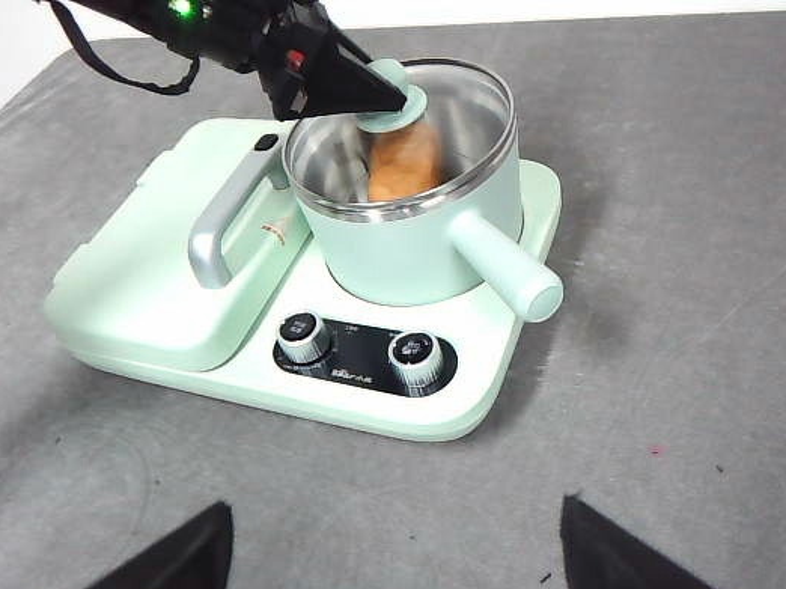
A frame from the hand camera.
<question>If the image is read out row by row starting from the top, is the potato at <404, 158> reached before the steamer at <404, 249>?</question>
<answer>Yes</answer>
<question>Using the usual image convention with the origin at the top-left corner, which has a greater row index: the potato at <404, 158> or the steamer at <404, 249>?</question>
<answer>The steamer</answer>
